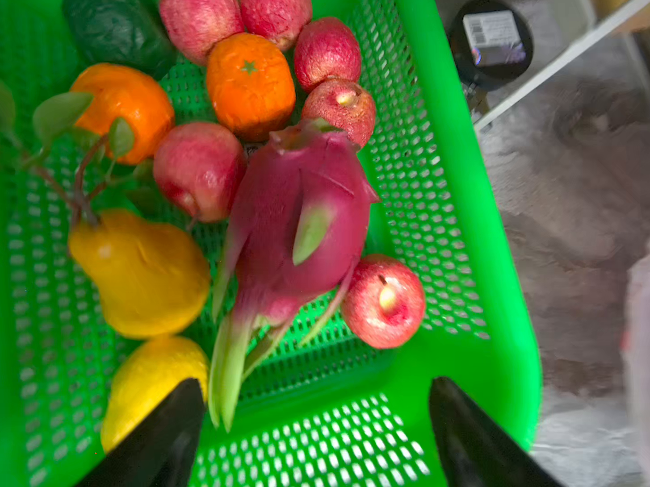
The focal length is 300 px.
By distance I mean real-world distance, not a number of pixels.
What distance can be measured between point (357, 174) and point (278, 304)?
85 mm

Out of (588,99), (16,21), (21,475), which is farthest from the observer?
(588,99)

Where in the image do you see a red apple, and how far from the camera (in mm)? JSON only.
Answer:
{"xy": [384, 299], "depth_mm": 196}

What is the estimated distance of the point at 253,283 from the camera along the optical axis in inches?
6.91

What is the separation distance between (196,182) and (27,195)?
83mm

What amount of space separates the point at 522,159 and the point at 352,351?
0.771 feet

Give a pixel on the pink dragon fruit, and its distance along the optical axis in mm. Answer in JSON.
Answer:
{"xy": [300, 215], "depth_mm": 158}

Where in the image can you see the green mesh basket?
(519, 299)

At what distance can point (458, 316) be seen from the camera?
7.69 inches

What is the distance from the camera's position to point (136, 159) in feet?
0.640

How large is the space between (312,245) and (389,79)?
130 millimetres

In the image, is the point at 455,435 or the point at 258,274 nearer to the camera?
the point at 455,435

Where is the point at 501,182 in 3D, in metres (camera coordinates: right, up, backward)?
(0.166, 0.054, -0.284)

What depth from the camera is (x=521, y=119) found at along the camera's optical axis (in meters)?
0.295

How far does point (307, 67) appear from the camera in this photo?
21.4 centimetres

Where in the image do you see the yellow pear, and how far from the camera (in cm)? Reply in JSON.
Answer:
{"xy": [143, 271], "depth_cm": 16.0}

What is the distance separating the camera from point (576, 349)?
10.93 inches

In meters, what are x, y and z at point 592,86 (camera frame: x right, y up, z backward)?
(0.280, 0.155, -0.313)

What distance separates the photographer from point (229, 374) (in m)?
0.178

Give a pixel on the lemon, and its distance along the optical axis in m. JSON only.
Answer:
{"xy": [152, 377], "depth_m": 0.174}

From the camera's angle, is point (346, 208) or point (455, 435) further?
point (346, 208)

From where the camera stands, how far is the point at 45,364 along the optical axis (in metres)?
0.150
